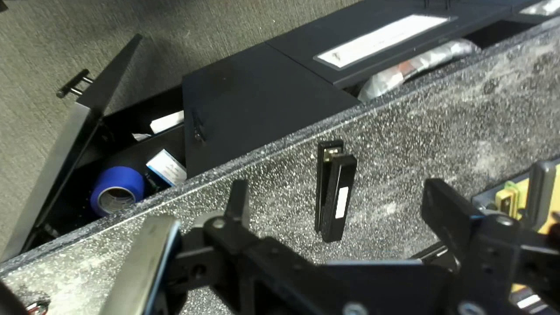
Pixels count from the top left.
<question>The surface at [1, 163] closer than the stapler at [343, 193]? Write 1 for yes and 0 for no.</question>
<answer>0</answer>
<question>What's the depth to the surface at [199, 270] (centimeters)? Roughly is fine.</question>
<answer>The surface at [199, 270] has a depth from the camera of 12 cm.</answer>
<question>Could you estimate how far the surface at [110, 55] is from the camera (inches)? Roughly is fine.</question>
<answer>From the lens, the surface at [110, 55] is about 42 in away.</answer>
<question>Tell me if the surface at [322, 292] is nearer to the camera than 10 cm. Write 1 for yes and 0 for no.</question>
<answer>1</answer>
